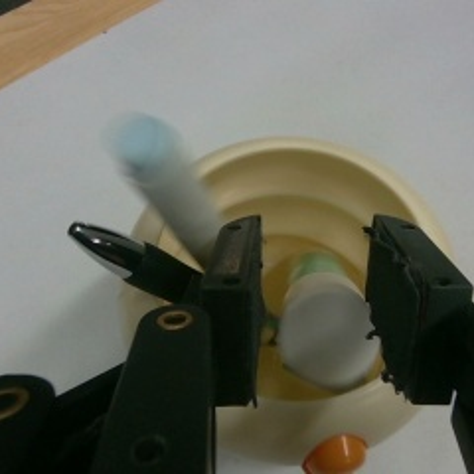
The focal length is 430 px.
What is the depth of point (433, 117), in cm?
28.2
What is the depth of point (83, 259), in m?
0.224
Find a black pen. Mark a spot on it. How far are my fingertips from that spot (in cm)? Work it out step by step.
Where the fingertips would meet: pixel (313, 266), depth: about 11.4 cm
Black pen: pixel (135, 261), depth: about 10.3 cm
Ahead = object depth - fingertip depth = 10.3 - 11.4 = -1.1 cm
Right of the fingertips: about -4.3 cm
Down from the fingertips: about -0.2 cm
Total distance = sqrt(ahead^2 + right^2 + down^2) = sqrt((-1.1)^2 + (-4.3)^2 + (-0.2)^2) = 4.4 cm
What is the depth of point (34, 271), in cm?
21.9
